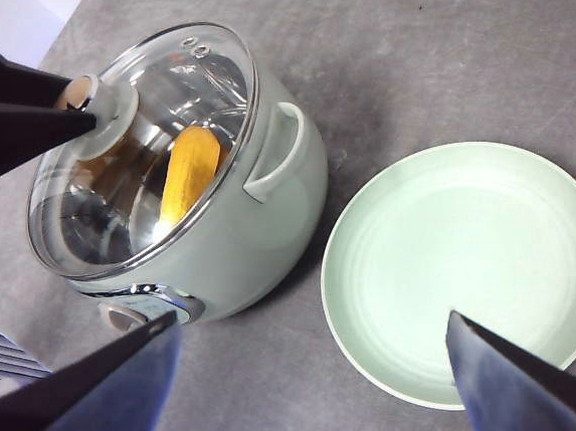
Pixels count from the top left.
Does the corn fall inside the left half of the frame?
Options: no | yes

yes

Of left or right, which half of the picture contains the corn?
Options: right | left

left

